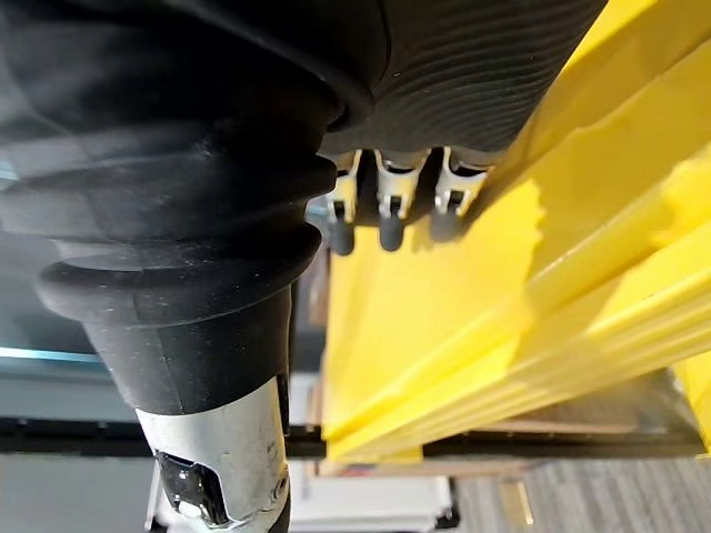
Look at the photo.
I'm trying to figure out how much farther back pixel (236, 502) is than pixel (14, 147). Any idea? Depth difference is 3 centimetres.
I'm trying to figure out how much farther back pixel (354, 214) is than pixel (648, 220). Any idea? Depth difference is 7 centimetres.
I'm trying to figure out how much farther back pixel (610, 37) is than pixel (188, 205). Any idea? Depth difference is 4 centimetres.
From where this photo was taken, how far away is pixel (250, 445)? Somewhere near 7 centimetres.
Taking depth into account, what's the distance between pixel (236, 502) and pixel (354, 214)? The distance is about 11 centimetres.
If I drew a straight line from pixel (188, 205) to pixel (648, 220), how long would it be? roughly 9 centimetres
